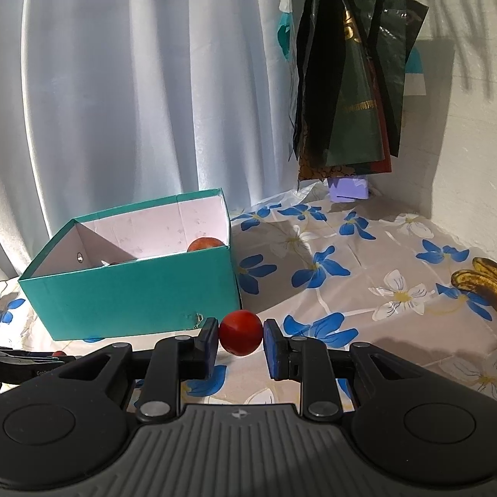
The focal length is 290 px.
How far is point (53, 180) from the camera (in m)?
0.456
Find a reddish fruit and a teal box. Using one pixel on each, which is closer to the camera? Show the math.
Reddish fruit: pixel (202, 240), depth ≈ 42.3 cm
Teal box: pixel (117, 271), depth ≈ 29.1 cm
Comparison: 29.1 < 42.3
Closer: teal box
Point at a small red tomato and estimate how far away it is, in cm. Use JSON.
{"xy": [238, 338], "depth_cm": 12.1}
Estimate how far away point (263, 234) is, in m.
0.533
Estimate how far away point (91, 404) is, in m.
0.053
